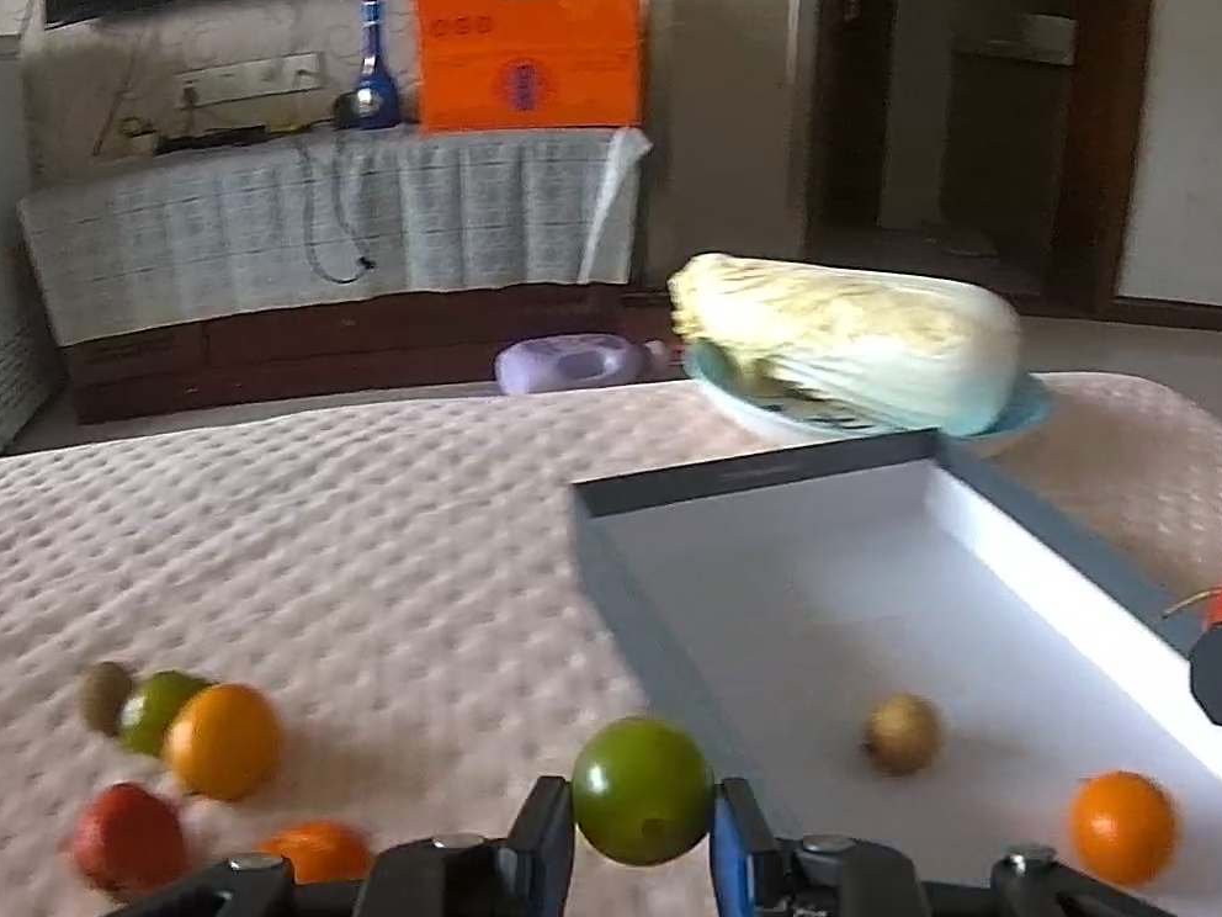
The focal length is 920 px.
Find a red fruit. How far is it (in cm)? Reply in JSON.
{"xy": [128, 844], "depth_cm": 21.4}
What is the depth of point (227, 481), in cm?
43.5
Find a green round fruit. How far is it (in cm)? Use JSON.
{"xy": [642, 783], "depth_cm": 14.8}
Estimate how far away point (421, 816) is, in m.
0.261
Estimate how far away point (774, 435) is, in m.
0.446
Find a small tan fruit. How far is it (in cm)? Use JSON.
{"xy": [902, 733], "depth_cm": 26.4}
